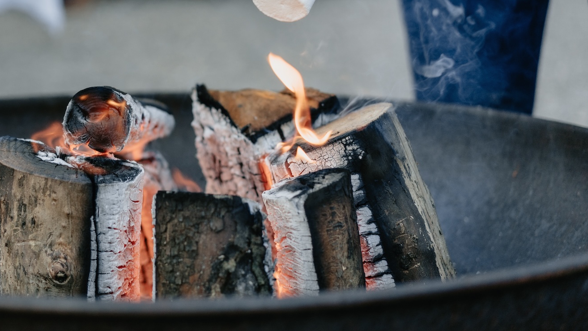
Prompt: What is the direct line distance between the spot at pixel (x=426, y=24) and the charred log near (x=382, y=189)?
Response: Around 234 mm.

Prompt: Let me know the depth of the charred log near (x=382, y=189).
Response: Around 871 mm.

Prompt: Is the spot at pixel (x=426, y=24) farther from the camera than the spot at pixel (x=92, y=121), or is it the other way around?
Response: The spot at pixel (x=426, y=24).

